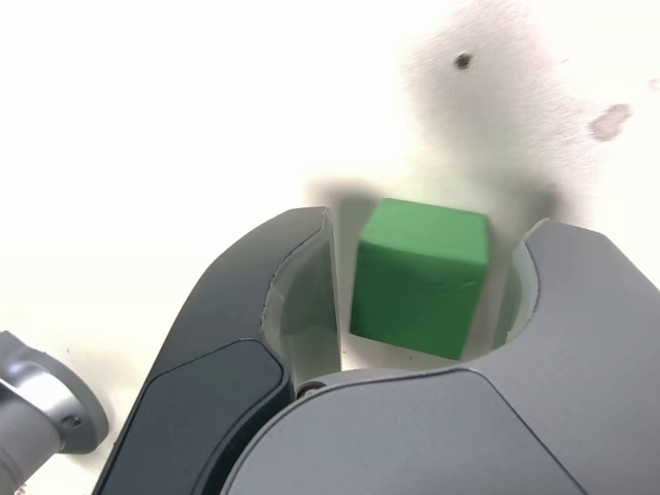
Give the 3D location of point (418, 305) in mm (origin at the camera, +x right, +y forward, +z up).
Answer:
(30, 131, -19)

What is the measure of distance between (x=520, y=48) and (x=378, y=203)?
0.221 feet

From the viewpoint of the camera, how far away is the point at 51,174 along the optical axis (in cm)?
21.6

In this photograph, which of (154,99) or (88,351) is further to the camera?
(88,351)

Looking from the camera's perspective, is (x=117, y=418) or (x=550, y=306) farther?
(x=117, y=418)

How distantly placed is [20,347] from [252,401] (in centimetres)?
33.1

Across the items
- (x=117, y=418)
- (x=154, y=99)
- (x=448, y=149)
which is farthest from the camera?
(x=117, y=418)

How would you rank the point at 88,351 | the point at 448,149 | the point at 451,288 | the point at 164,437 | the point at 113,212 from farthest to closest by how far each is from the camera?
the point at 88,351 → the point at 113,212 → the point at 448,149 → the point at 451,288 → the point at 164,437

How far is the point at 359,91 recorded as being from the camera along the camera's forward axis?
0.145 metres

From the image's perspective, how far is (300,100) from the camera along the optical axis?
15.4 centimetres

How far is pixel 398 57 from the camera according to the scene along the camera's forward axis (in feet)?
0.447

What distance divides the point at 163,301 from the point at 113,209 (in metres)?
0.058

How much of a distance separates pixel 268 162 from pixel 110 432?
0.288 meters

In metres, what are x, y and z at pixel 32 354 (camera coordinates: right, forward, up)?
(-0.223, 0.302, -0.080)

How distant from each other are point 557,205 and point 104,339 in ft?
0.907

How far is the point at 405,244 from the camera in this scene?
127 millimetres

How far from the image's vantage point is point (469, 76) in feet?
0.433

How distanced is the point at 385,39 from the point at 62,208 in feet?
0.647

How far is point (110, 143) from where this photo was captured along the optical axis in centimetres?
19.3

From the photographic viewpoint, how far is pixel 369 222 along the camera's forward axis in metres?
0.140

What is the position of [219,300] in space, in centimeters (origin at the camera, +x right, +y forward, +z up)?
(-2.3, 8.5, -1.1)

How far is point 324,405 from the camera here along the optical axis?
0.191 ft

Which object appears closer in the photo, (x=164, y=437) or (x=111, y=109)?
(x=164, y=437)
